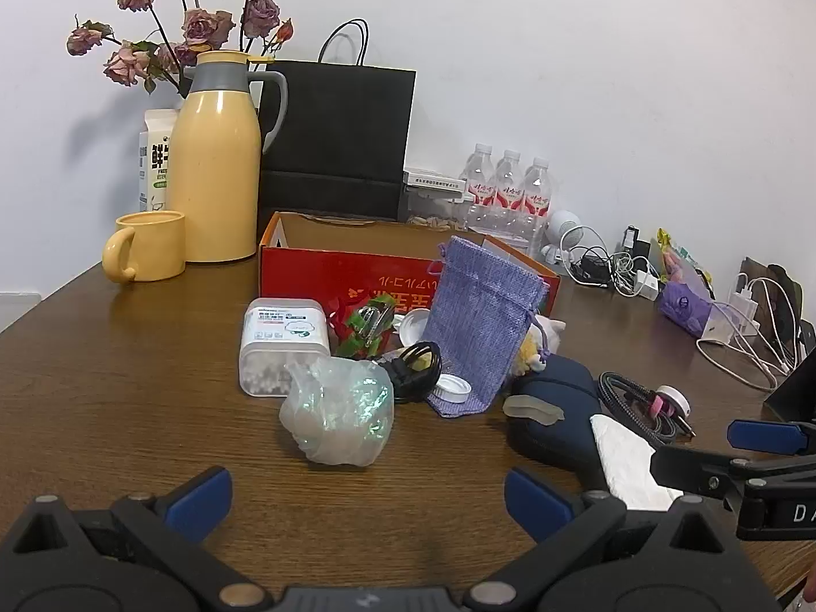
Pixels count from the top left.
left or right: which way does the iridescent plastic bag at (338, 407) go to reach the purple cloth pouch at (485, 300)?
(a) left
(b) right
(b) right

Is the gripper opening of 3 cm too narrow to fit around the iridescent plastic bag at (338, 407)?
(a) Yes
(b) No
(a) Yes

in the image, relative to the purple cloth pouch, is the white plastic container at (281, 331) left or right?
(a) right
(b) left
(b) left

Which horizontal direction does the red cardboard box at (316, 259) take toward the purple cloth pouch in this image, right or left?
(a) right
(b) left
(a) right

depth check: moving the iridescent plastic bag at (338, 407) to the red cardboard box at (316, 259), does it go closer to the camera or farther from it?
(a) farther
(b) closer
(a) farther

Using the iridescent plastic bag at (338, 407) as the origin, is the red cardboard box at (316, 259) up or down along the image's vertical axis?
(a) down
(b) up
(b) up

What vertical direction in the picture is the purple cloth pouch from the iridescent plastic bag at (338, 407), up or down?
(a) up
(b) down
(a) up

